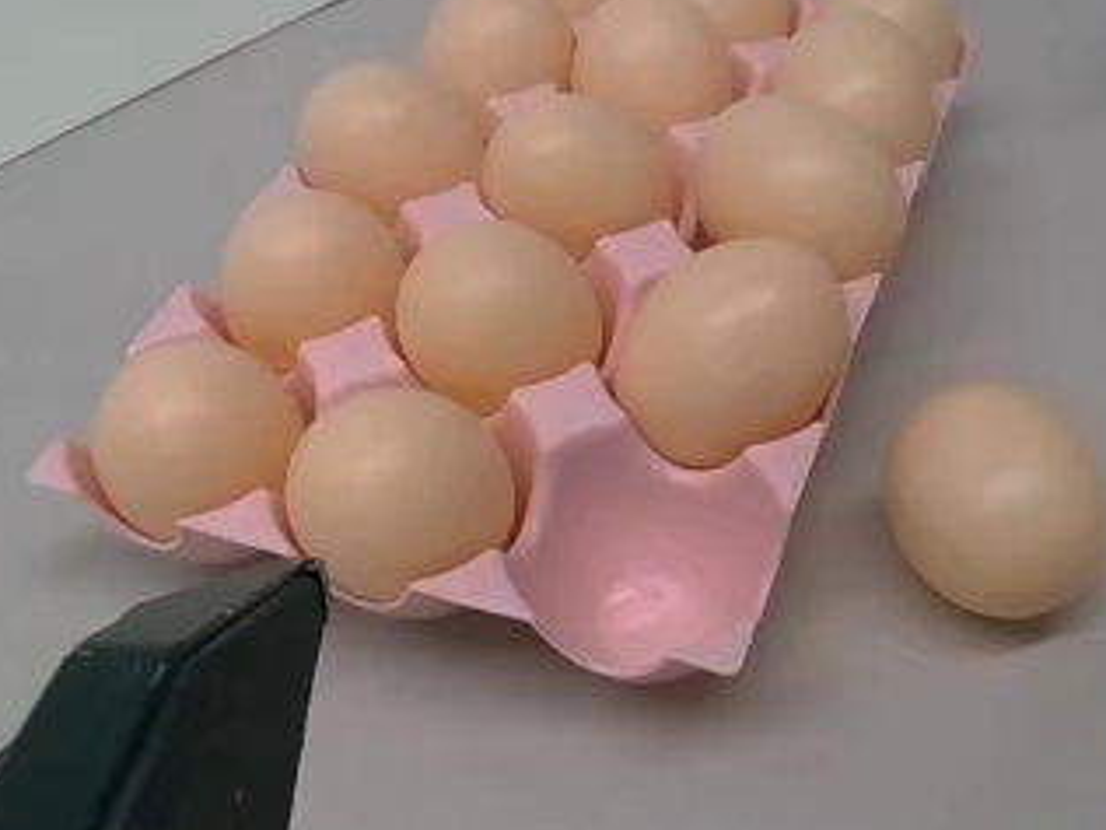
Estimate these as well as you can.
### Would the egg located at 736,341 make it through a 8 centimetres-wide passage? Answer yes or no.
yes

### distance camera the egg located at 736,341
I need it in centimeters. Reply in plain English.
About 24.6 centimetres.

